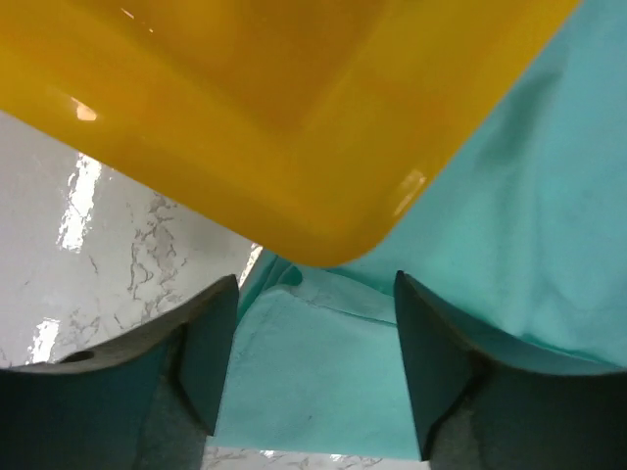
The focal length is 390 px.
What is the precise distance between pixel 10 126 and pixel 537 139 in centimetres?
20.7

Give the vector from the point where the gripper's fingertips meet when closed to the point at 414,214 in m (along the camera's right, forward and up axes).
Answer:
(0.046, 0.029, 0.029)

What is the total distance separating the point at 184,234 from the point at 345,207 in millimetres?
78

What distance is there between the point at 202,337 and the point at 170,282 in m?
0.067

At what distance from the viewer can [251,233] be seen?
93mm

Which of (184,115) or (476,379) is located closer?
(476,379)

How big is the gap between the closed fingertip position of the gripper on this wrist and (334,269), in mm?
32

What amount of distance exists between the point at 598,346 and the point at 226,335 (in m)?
0.278

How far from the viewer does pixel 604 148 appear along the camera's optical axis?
189 mm

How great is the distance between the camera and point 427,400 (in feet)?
0.346

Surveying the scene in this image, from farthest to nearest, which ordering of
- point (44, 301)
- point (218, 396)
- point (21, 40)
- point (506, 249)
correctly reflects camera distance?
point (506, 249)
point (44, 301)
point (218, 396)
point (21, 40)

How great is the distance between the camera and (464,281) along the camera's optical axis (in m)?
0.208

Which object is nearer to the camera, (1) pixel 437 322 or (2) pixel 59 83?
(2) pixel 59 83

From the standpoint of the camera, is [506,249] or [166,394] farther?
[506,249]

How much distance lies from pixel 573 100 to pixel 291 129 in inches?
5.14

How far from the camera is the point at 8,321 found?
0.151 meters

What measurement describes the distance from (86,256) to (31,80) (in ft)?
0.311

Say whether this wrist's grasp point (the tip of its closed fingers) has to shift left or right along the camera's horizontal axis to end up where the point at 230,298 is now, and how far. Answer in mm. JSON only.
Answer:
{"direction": "left", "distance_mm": 29}

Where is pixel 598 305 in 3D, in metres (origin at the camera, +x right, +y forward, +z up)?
(0.186, 0.252, -0.046)

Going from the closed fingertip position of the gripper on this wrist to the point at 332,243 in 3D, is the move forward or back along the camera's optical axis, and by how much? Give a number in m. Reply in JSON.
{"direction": "back", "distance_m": 0.048}

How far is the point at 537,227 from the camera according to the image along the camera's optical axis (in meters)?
0.204

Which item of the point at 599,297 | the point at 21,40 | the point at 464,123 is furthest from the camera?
the point at 599,297

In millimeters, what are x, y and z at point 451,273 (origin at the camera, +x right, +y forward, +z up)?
(70, 203, -20)

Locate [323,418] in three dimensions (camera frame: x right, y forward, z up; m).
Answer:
(0.003, 0.234, -0.112)

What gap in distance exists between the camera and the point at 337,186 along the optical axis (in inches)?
4.40

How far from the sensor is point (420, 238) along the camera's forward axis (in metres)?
0.186

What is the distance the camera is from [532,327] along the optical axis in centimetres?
24.4
